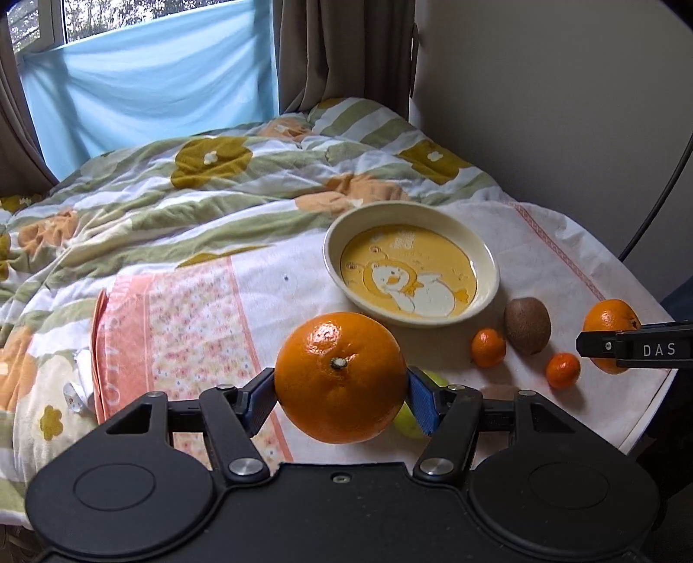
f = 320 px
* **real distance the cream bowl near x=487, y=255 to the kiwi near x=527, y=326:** 0.107 m.
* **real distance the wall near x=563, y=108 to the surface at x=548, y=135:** 0.117 m.
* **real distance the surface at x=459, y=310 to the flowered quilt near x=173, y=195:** 0.819 m.
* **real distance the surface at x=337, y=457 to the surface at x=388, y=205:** 0.315 m.
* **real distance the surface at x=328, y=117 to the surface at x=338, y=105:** 0.065 m.
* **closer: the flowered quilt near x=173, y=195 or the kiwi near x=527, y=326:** The kiwi.
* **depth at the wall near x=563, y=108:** 0.680 m.
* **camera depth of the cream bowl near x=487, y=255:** 0.359 m.
